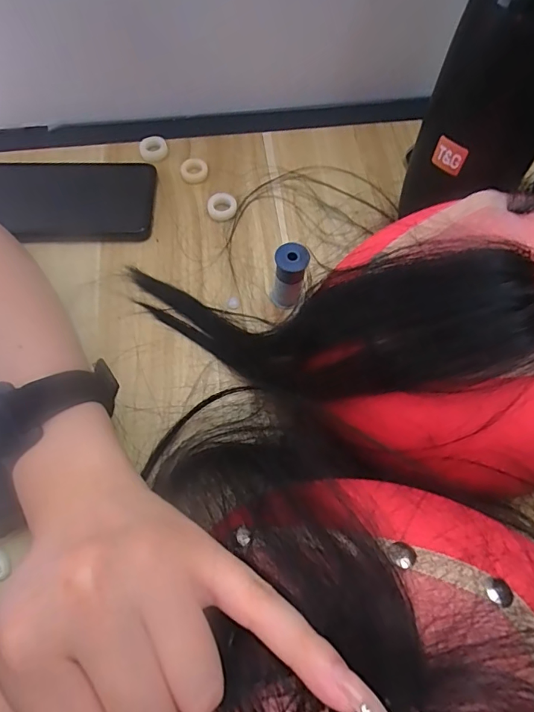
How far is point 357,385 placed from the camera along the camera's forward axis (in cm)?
22.3

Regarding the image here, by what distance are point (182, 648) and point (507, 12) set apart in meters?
0.30

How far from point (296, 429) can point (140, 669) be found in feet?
0.43

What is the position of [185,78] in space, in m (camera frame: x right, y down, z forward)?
(-0.065, -0.219, 0.340)

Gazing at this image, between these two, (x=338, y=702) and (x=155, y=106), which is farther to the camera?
(x=155, y=106)

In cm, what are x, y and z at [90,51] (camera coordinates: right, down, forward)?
(-11.0, -18.9, 26.4)

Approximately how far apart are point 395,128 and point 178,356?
0.29 metres

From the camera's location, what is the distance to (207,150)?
15.41 inches

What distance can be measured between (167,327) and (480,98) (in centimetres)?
23.7

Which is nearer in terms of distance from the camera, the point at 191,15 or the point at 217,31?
the point at 191,15

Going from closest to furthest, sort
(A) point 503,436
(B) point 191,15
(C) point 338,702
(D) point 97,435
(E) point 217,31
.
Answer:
(C) point 338,702
(A) point 503,436
(D) point 97,435
(B) point 191,15
(E) point 217,31

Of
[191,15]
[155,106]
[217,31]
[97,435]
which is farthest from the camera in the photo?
[155,106]

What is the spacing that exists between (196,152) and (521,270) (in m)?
0.30

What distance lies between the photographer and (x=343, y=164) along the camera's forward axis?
1.262 ft

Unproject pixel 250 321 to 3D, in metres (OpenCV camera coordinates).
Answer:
(-0.013, -0.025, 0.320)

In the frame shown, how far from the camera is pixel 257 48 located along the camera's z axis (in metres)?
0.34

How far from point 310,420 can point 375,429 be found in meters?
0.04

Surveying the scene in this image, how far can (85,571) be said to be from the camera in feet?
0.47

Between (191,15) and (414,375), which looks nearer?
(414,375)

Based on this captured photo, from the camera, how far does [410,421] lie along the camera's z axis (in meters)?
0.21

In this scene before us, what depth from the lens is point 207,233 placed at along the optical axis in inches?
13.86

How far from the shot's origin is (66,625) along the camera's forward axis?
13.6cm

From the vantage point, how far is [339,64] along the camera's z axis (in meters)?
0.41
